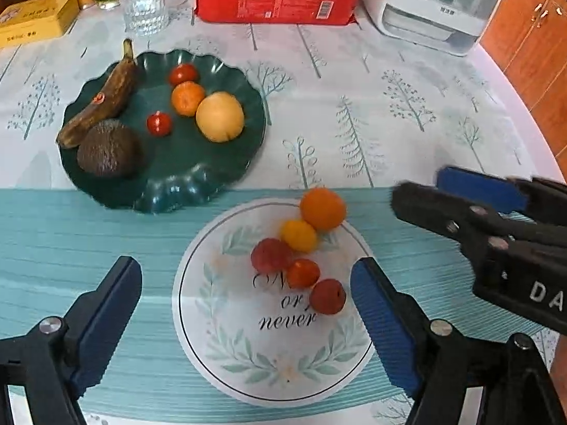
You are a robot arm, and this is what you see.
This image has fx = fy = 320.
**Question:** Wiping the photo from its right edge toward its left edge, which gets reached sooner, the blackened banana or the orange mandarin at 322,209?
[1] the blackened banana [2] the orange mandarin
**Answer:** [2]

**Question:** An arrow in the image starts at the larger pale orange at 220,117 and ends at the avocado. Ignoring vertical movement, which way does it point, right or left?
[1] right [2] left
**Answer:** [2]

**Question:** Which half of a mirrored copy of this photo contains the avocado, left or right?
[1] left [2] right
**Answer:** [2]

